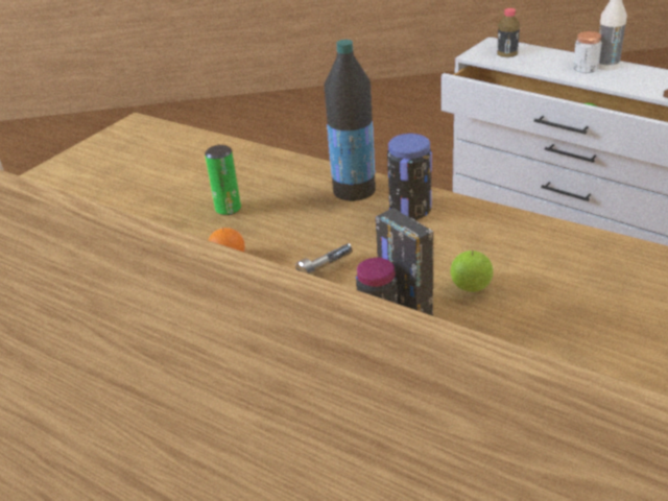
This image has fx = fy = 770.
**Question:** Tell me whether the jar at pixel [410, 175] is closer to the camera than the box at pixel [408, 258].
**Answer:** nope

**Question:** In this picture, how far from the camera is the point at [410, 223] (metres)? Leave out the unit.
**Answer:** 1.14

**Question:** How much distance separates the camera from the can at pixel [222, 180] (metres)? Leave out the unit.
**Answer:** 1.47

**Question:** The bottle at pixel [350, 126] — depth (metres)? Leave out the unit.
**Answer:** 1.44

**Question:** How far is the point at [631, 222] beyond the point at [348, 82] as seen from the camera (metres)? Leave out the unit.
**Answer:** 0.75

**Question:** When you look at this photo, can you tell me which of the two, the point at [597, 122] or the point at [399, 153], is positioned farther away from the camera that took it?
**Answer:** point at [597, 122]

